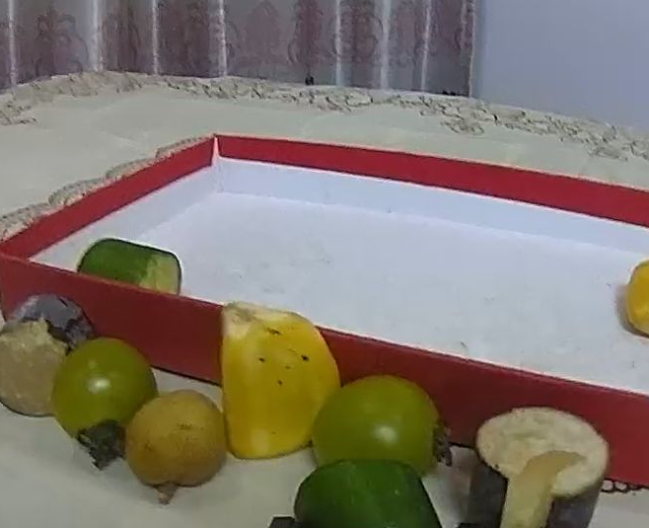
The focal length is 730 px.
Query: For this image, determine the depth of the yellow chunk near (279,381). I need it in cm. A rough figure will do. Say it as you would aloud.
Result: twenty centimetres
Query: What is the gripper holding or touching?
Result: Nothing that can be clearly seen
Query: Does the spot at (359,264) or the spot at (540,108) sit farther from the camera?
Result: the spot at (540,108)
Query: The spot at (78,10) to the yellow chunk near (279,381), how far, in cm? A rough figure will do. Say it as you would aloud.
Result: ninety-five centimetres
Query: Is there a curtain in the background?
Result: Yes, a patterned curtain hangs in the background.
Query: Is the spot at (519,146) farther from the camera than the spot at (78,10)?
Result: nope
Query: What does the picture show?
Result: Several whole and cut fruits or vegetables sit on a light tablecloth in front of a shallow red box with a white inside, which holds a green piece and a yellow piece.
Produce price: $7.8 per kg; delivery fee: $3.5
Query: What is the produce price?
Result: $7.8 per kg
